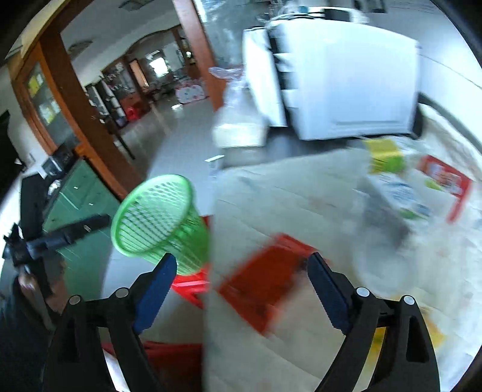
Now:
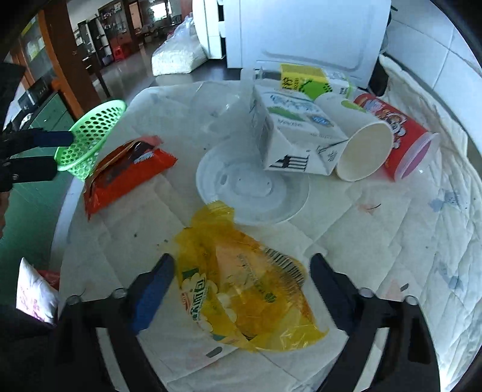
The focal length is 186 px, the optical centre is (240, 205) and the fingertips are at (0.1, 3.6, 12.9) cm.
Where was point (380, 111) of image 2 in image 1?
[442, 175]
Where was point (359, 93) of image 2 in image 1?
[420, 156]
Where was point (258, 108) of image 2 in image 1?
[381, 204]
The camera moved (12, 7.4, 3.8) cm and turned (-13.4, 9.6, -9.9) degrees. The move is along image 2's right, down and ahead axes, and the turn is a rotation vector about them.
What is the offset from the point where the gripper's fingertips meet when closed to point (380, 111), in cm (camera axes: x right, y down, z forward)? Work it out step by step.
In image 1: (442, 175)
Lens distortion: too large to triangulate
Depth by eye ≈ 14.9 cm
Right of the camera ≈ 16.3 cm
Down from the camera ≈ -11.0 cm
From the fingertips = (right, down, depth) - fingertips = (16.3, -11.0, 14.9) - (0.1, 3.6, 12.9) = (16.2, -14.6, 2.0) cm
Between the fingers? no
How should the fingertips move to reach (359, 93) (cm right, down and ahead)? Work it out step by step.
In image 1: (420, 156)
Lens distortion: too large to triangulate
Depth by eye ≈ 17.9 cm
Right of the camera ≈ 16.2 cm
Down from the camera ≈ -15.3 cm
From the fingertips = (right, down, depth) - fingertips = (16.2, -15.3, 17.9) - (0.1, 3.6, 12.9) = (16.1, -18.9, 5.0) cm
Between the fingers? no
